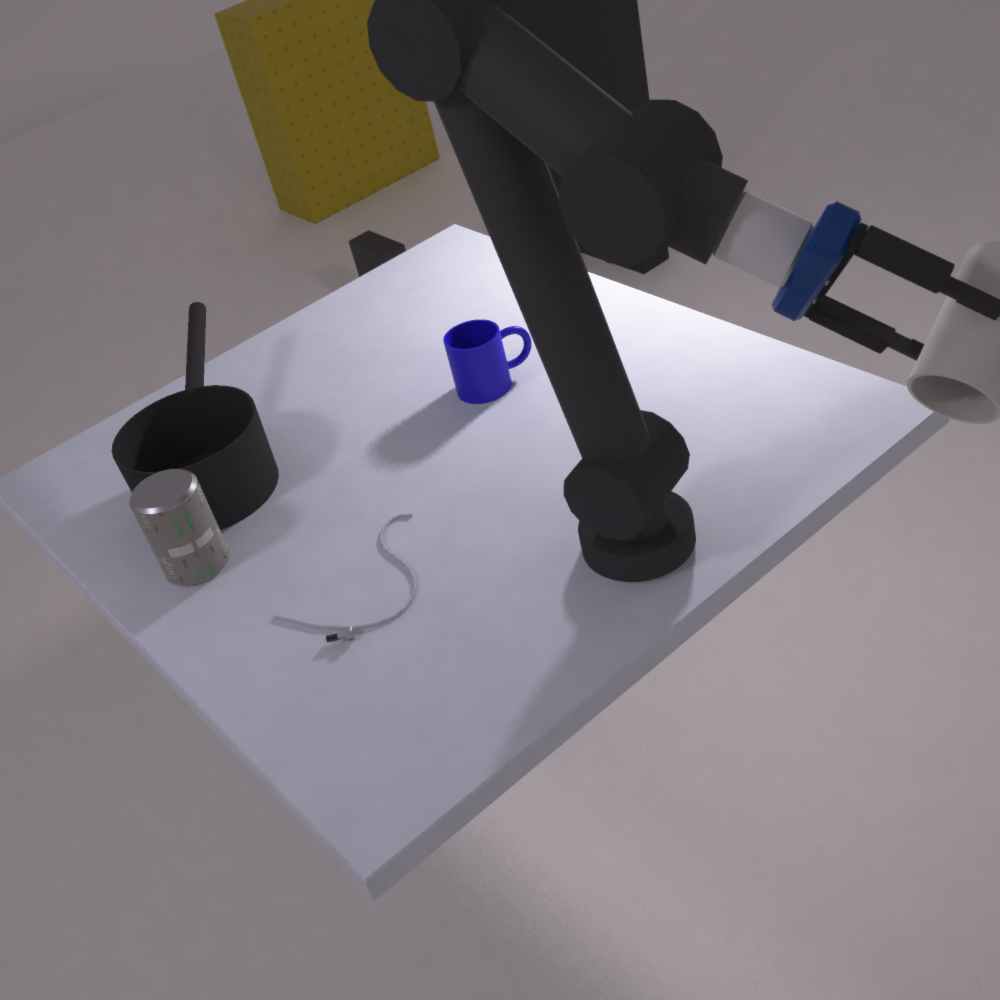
Which has the lower depth value, the pot at (200,436) or the can at (179,527)? The can.
Any idea how far the pot at (200,436) is from the can at (179,527)? 0.26 m.
The bolt at (341,635) — depth? 1.18 m.
Check: point (341,630) nearer than 1.5 m to camera? Yes or no? Yes.
What depth would a depth sensor at the camera report for point (774,570)? 2.35 m.
What's the depth of point (137,554) in this frame? 1.37 m.
What's the length of the vector from the bolt at (341,635) to point (817,907)? 0.99 m.
Let me know the depth of point (75,425). 3.33 m.
